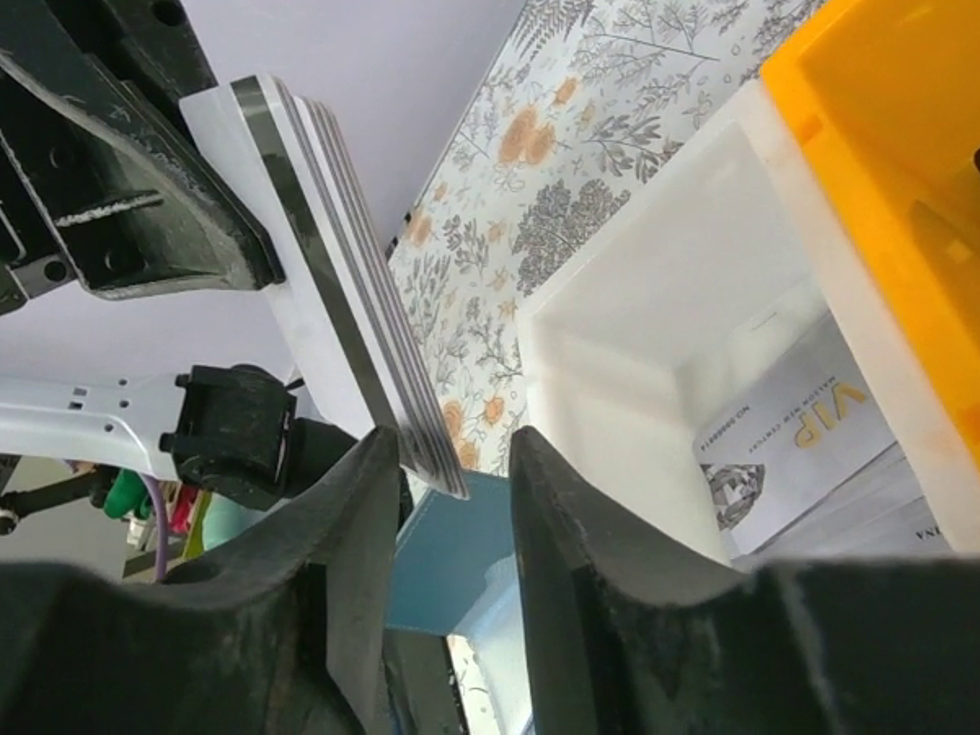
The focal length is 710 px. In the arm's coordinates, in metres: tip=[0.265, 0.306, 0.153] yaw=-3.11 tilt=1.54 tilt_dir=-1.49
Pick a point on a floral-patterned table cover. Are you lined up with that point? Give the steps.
Floral-patterned table cover: at (649, 30)
Going straight down, the gripper lands at: (452, 438)
Gap right in the image ≈ -0.011 m (measured parallel to the ground, though from here the point appears right of the landing spot)
Gap up in the image ≈ 0.316 m
Image right, in the arm's axes = (cos(yaw), sin(yaw)) = (cos(-3.11), sin(-3.11)) = (-1.000, -0.032)
Image up, in the arm's axes = (-sin(yaw), cos(yaw)) = (0.032, -1.000)
Move = gap right × image right + gap up × image up = -0.011 × (-1.000, -0.032) + 0.316 × (0.032, -1.000) = (0.021, -0.316) m
New position = tip + move = (0.265, 0.306) + (0.021, -0.316) = (0.286, -0.010) m
Distance to move = √(0.021² + (-0.316)²) = 0.317 m
Lined up (within 0.02 m)? 0.317 ≥ 0.02, so no
